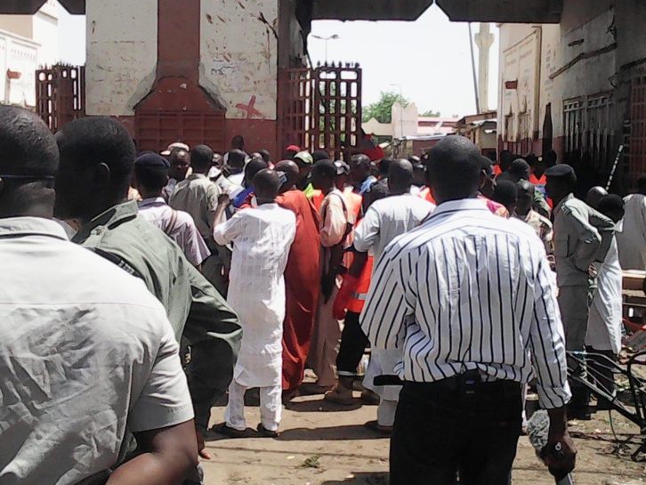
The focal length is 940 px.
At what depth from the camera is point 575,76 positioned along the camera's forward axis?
18851mm

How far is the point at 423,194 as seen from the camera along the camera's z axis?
25.4 ft

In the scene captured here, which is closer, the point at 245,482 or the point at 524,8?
the point at 245,482

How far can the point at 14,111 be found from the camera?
1780 mm

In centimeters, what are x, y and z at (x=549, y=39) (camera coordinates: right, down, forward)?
(520, -466, 2169)

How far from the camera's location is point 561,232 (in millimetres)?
6169

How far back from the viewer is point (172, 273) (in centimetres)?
253

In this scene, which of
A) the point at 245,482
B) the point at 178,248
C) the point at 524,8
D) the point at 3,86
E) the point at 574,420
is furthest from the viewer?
the point at 3,86

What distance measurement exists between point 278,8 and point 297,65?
9.11 ft

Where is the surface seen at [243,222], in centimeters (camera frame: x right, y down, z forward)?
(-49, -13, 585)

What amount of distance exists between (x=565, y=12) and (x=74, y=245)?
1850cm

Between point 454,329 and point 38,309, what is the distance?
1691 mm

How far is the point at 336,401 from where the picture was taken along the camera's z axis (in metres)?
6.82

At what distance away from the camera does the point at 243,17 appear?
517 inches

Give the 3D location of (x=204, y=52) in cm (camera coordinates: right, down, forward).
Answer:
(-167, -266, 1322)

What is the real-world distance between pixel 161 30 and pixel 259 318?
8189mm

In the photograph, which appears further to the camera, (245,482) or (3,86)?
(3,86)

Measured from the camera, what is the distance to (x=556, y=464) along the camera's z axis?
125 inches

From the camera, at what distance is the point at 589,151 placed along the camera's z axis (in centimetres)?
1673

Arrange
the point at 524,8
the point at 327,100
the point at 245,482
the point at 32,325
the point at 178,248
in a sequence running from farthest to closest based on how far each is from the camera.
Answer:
the point at 524,8 → the point at 327,100 → the point at 245,482 → the point at 178,248 → the point at 32,325

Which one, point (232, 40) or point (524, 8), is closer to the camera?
point (232, 40)

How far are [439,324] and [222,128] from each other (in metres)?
10.5

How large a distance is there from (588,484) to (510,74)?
2270 centimetres
